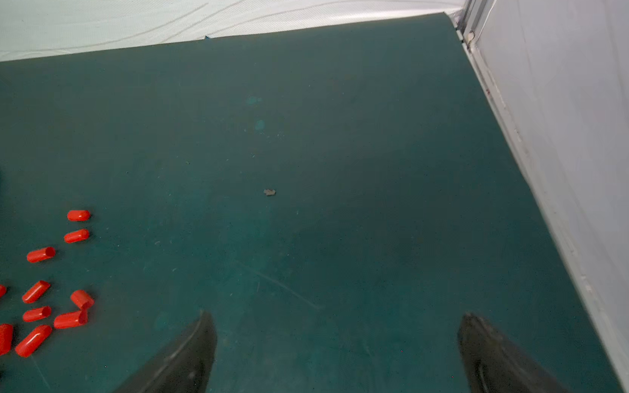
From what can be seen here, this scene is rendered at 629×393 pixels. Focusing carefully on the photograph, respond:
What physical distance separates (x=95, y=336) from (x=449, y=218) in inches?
14.27

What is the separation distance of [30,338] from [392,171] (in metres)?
0.382

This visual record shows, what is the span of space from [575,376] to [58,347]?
0.454 metres

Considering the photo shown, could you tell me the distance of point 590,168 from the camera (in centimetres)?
24.9

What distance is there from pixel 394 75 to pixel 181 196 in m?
0.322

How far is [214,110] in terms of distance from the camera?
1.187ft

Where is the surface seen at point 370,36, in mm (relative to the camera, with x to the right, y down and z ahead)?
(91, -243, 401)

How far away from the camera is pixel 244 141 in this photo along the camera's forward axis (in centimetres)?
33.4

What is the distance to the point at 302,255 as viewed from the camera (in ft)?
0.873

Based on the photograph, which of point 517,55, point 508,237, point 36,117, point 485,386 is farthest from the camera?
point 36,117

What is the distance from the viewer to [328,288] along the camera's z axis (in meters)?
0.250

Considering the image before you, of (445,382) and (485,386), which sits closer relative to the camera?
(485,386)

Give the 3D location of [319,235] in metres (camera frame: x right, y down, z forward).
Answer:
(0.007, 0.039, 0.273)

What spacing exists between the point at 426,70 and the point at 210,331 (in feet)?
1.300

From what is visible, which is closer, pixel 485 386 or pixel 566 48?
pixel 485 386

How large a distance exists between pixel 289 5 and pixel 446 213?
1.262 feet

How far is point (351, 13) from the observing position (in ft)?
1.372

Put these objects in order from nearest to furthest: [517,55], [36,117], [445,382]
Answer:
1. [445,382]
2. [517,55]
3. [36,117]

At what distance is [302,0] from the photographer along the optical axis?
403 millimetres

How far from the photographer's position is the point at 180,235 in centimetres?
28.9

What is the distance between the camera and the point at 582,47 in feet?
0.801

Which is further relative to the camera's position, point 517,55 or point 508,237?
point 517,55

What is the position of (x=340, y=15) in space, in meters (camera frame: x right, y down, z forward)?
(0.045, -0.286, 0.420)
